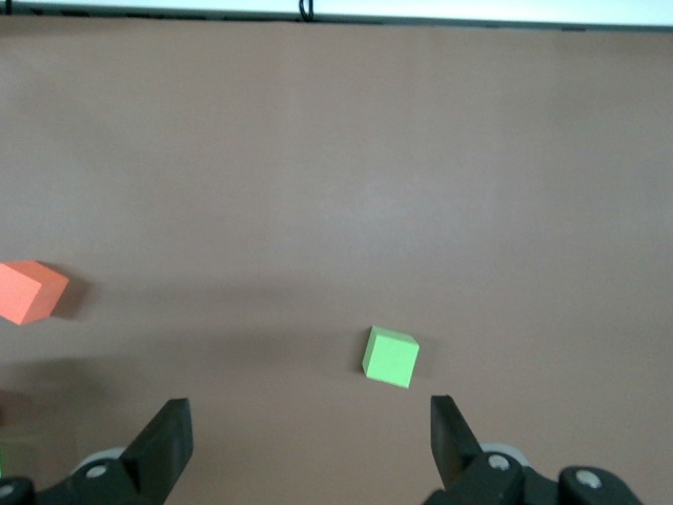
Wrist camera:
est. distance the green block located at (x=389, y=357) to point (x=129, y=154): 18.5 in.
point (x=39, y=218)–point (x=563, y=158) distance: 30.7 in.
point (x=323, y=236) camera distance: 23.7 in.
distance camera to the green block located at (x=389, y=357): 21.6 in.
